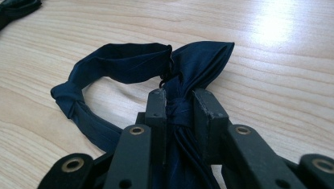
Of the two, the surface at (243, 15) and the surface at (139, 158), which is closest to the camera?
the surface at (139, 158)

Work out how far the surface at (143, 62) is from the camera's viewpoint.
0.109 metres

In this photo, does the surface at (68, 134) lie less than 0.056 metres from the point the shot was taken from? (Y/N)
N

